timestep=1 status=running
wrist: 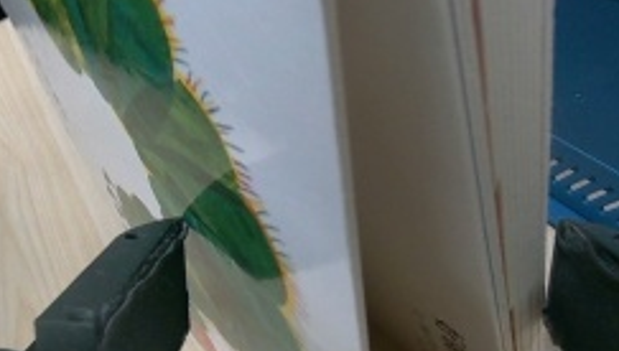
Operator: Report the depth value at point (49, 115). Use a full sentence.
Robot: The camera depth at point (49, 115) is 12.7 inches.
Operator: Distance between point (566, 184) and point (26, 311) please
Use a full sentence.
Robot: The actual distance between point (566, 184) and point (26, 311) is close to 8.2 inches.
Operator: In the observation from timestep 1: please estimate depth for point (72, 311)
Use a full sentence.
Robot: The z-distance from the camera to point (72, 311) is 2.6 inches.
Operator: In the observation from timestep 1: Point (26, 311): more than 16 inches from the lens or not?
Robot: No.
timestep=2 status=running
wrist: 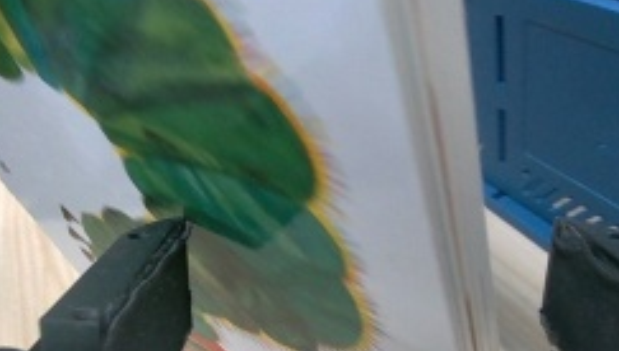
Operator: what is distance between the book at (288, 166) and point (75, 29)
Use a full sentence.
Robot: Between the book at (288, 166) and point (75, 29), the distance is 1.8 inches.
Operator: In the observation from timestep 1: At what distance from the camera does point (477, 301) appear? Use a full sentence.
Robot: The distance between the lens and point (477, 301) is 4.1 inches.
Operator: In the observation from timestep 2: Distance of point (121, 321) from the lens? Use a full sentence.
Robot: The distance between the camera and point (121, 321) comes out to 2.7 inches.
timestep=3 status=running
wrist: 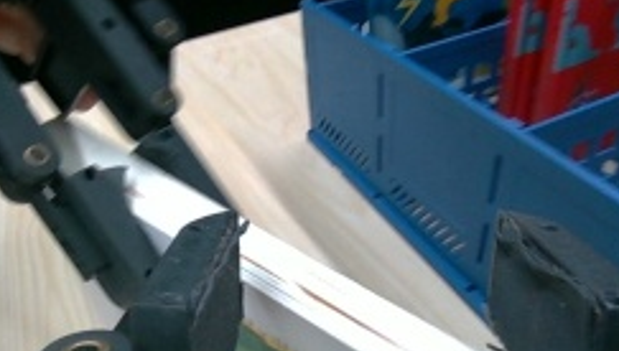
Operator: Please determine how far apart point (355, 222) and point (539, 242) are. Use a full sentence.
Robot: Point (355, 222) and point (539, 242) sit about 8.8 inches from each other.
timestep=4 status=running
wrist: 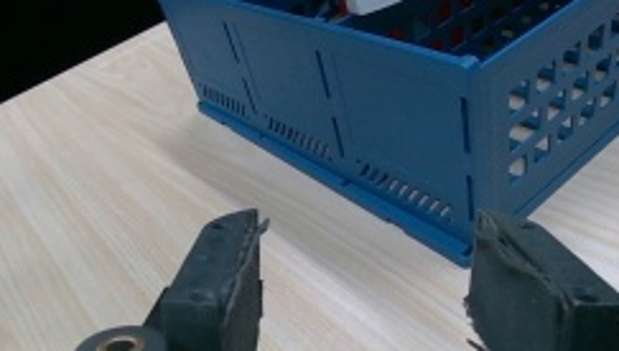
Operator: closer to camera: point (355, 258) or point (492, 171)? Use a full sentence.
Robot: Out of point (355, 258) and point (492, 171), closest to the camera is point (492, 171).
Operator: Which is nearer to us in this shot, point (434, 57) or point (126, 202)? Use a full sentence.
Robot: Looking at point (434, 57) and point (126, 202), the camera sits closer to point (434, 57).
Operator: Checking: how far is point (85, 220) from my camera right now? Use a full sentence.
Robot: The estimated depth of point (85, 220) from the camera is 13.3 inches.
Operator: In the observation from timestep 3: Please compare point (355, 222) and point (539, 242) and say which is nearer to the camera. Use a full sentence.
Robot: Looking at point (355, 222) and point (539, 242), the camera sits closer to point (539, 242).
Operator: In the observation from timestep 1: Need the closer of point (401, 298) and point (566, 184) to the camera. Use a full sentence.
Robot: Depth-wise, of point (401, 298) and point (566, 184), the nearer is point (401, 298).
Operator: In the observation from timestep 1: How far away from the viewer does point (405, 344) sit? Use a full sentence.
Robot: Point (405, 344) appears at a camera distance of 6.5 inches.
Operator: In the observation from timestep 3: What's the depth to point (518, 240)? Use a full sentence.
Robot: The depth of point (518, 240) is 3.5 inches.
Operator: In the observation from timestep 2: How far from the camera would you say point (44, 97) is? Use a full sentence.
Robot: The depth of point (44, 97) is 4.1 inches.
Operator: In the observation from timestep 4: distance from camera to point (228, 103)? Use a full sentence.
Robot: The range from the camera to point (228, 103) is 14.7 inches.
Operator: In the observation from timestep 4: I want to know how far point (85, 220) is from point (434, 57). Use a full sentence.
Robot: The real-world distance between point (85, 220) and point (434, 57) is approximately 9.4 inches.
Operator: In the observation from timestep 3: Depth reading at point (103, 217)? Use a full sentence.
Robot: The distance between the lens and point (103, 217) is 4.9 inches.
